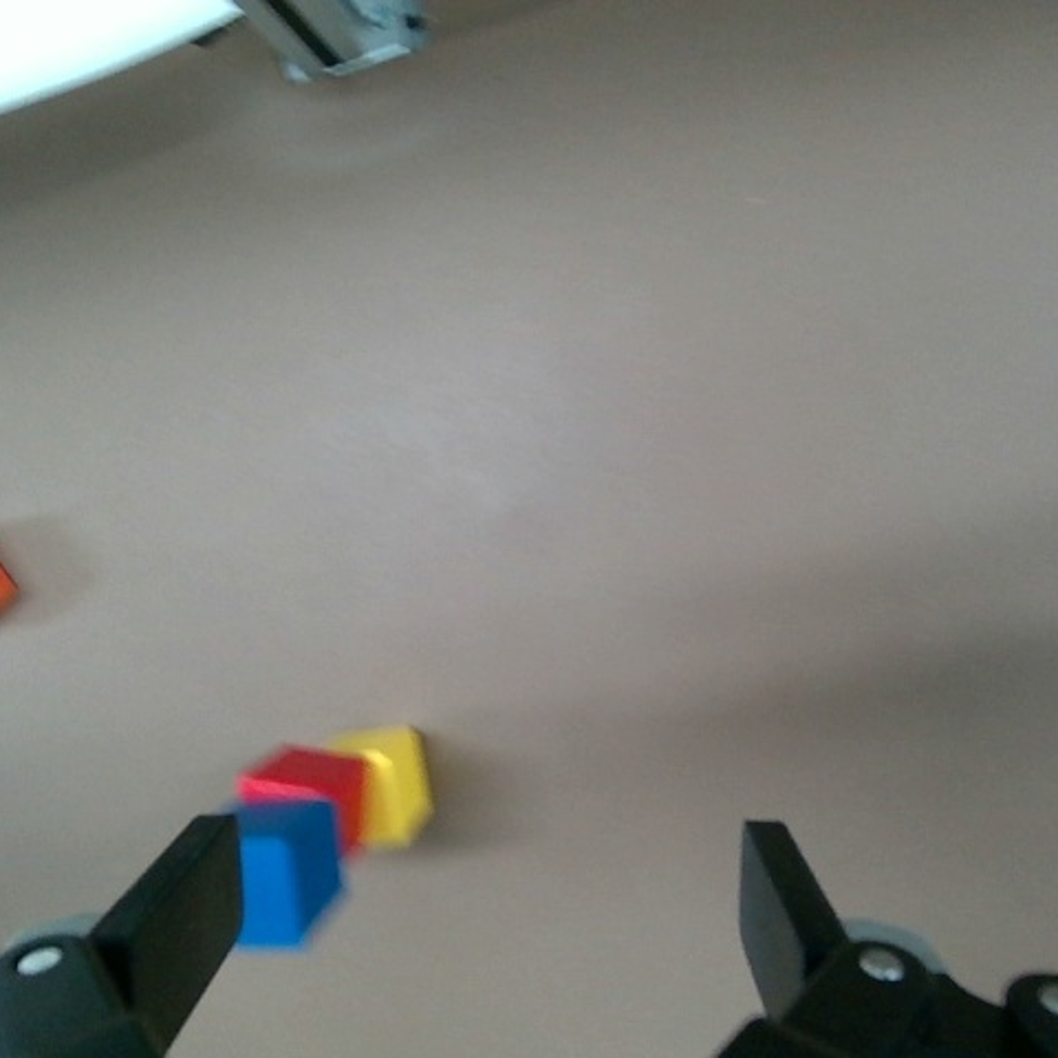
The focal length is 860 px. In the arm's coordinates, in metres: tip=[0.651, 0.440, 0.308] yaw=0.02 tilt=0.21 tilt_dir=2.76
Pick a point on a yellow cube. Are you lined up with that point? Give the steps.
Yellow cube: at (391, 781)
Going straight down, the gripper lands at: (640, 618)
Error right in the picture ≈ -0.129 m
Error up in the picture ≈ -0.082 m
Picture right, in the arm's axes = (cos(yaw), sin(yaw)) = (cos(0.02), sin(0.02)) = (1.000, 0.020)
Picture up, in the arm's axes = (-sin(yaw), cos(yaw)) = (-0.020, 1.000)
Move = error right × picture right + error up × picture up = -0.129 × (1.000, 0.020) + (-0.082) × (-0.020, 1.000) = (-0.127, -0.085) m
New position = tip + move = (0.651, 0.440) + (-0.127, -0.085) = (0.524, 0.355) m
Length of the move = √((-0.127)² + (-0.085)²) = 0.153 m
Lined up (within 0.02 m)? 0.153 ≥ 0.02, so no
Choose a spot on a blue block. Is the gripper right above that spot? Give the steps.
Blue block: at (289, 876)
Going straight down, the gripper lands at: (640, 618)
Error right in the picture ≈ -0.137 m
Error up in the picture ≈ -0.092 m
Picture right, in the arm's axes = (cos(yaw), sin(yaw)) = (cos(0.02), sin(0.02)) = (1.000, 0.020)
Picture up, in the arm's axes = (-sin(yaw), cos(yaw)) = (-0.020, 1.000)
Move = error right × picture right + error up × picture up = -0.137 × (1.000, 0.020) + (-0.092) × (-0.020, 1.000) = (-0.135, -0.095) m
New position = tip + move = (0.651, 0.440) + (-0.135, -0.095) = (0.516, 0.345) m
Length of the move = √((-0.135)² + (-0.095)²) = 0.165 m
Lined up (within 0.02 m)? 0.165 ≥ 0.02, so no
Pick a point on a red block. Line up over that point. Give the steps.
Red block: at (305, 776)
Going straight down, the gripper lands at: (640, 618)
Error right in the picture ≈ -0.160 m
Error up in the picture ≈ -0.071 m
Picture right, in the arm's axes = (cos(yaw), sin(yaw)) = (cos(0.02), sin(0.02)) = (1.000, 0.020)
Picture up, in the arm's axes = (-sin(yaw), cos(yaw)) = (-0.020, 1.000)
Move = error right × picture right + error up × picture up = -0.160 × (1.000, 0.020) + (-0.071) × (-0.020, 1.000) = (-0.159, -0.074) m
New position = tip + move = (0.651, 0.440) + (-0.159, -0.074) = (0.492, 0.366) m
Length of the move = √((-0.159)² + (-0.074)²) = 0.175 m
Lined up before moving (within 0.02 m)? 0.175 ≥ 0.02, so no
